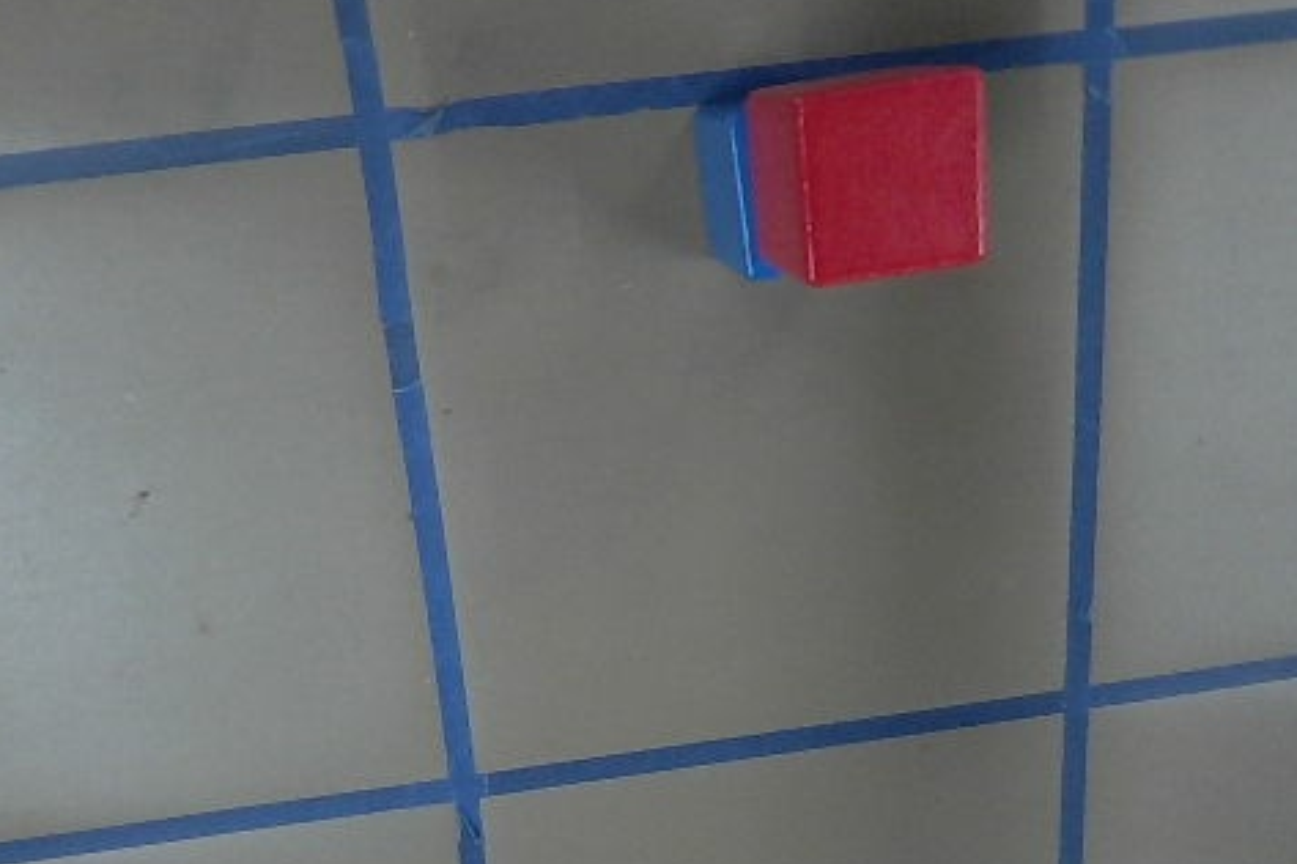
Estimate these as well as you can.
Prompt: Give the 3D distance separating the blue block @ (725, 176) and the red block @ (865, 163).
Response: 2.6 inches

